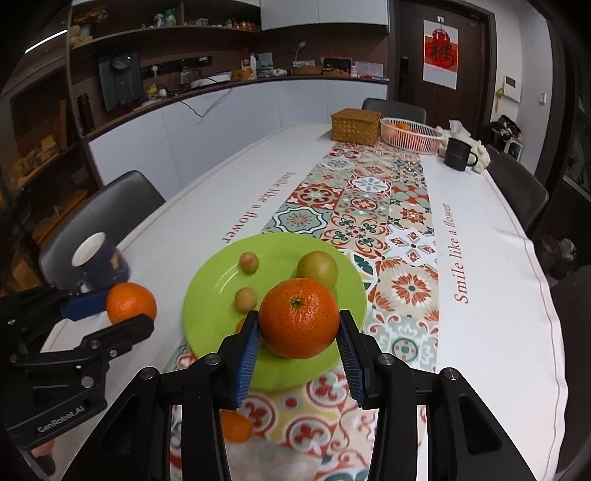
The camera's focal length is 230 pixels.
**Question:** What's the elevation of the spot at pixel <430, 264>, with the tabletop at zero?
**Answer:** 0.0 cm

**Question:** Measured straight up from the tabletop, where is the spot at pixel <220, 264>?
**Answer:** 1.7 cm

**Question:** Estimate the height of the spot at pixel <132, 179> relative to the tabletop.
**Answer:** 7.9 cm

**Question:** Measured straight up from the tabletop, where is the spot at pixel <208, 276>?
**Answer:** 1.7 cm

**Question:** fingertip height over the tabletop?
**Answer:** 11.6 cm

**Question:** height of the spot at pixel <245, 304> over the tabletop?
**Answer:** 2.4 cm

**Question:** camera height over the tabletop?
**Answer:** 23.3 cm

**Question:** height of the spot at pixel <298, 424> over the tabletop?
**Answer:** 0.0 cm

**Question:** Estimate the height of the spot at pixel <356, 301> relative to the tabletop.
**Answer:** 2.0 cm

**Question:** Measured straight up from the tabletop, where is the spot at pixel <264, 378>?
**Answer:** 1.9 cm

